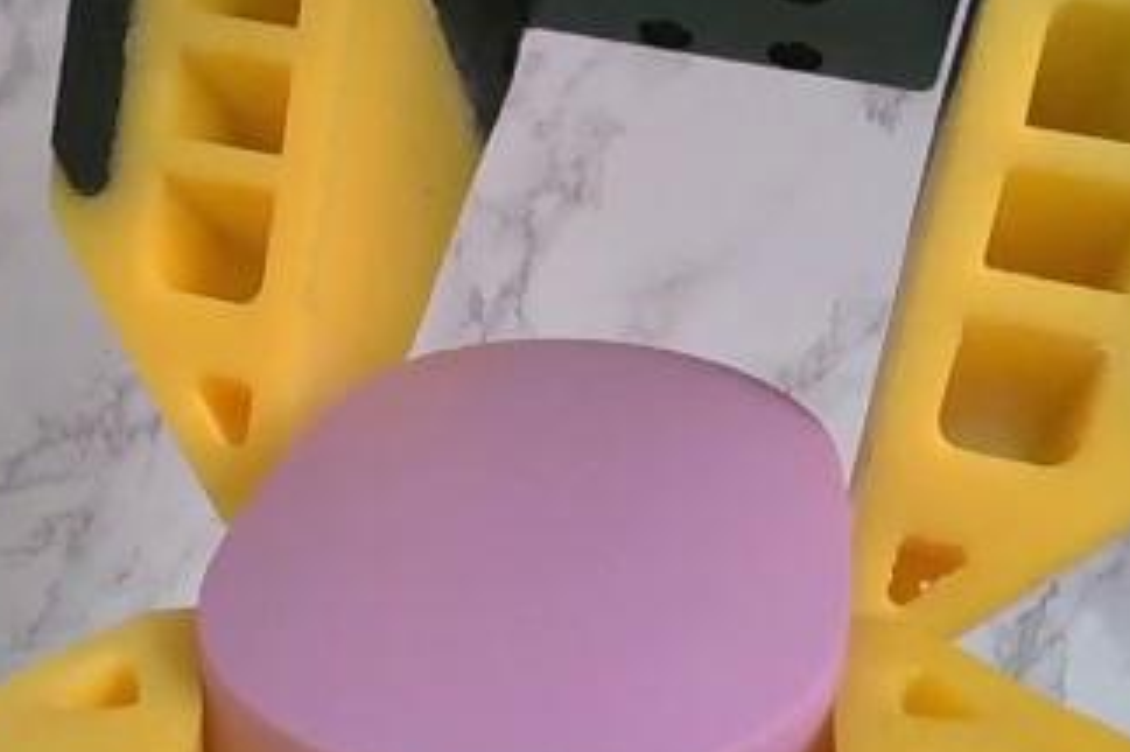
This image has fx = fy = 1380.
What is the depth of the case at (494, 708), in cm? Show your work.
True span ≈ 3.2 cm
Edges: (208, 708), (830, 708)
Span in pixels = 830 - 208 = 622 px
Depth = focal length × true span / span in pixels = 1380 × 3.2 / 622 = 7.1 cm
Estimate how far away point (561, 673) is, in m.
0.070
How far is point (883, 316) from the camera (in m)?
0.483
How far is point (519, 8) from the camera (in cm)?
16.7
